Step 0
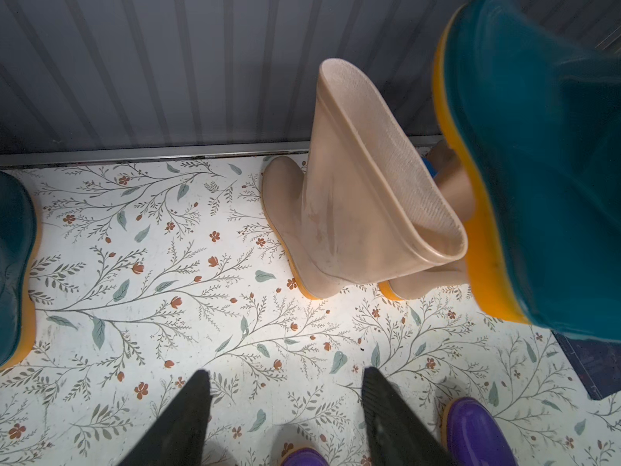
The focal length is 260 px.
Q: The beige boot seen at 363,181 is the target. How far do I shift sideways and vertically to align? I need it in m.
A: right by 0.057 m, up by 0.034 m
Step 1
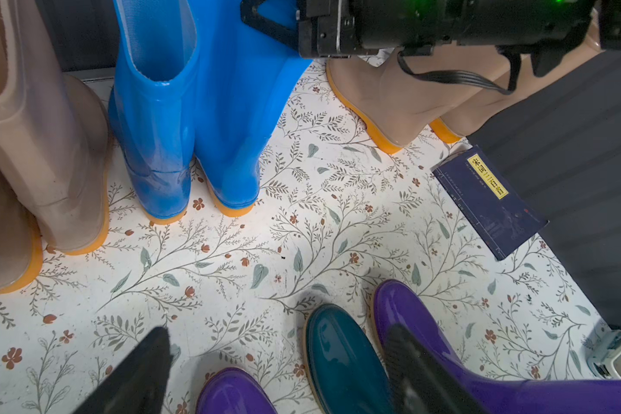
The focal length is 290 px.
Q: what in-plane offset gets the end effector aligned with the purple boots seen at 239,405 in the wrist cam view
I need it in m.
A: left by 0.036 m, down by 0.231 m
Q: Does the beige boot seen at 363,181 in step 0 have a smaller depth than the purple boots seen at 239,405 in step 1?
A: yes
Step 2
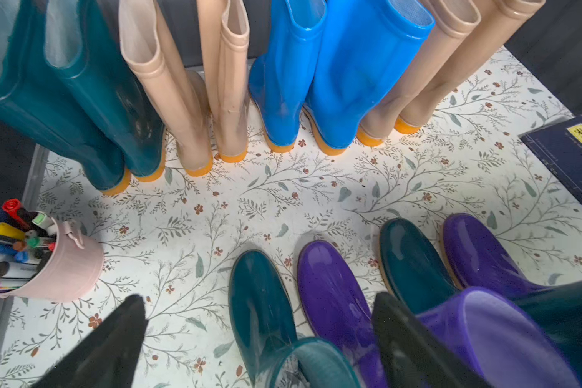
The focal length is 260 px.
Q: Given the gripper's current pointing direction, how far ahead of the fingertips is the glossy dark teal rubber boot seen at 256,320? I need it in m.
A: 0.140 m
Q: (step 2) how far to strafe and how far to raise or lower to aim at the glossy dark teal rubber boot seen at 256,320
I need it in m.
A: left by 0.001 m, down by 0.226 m
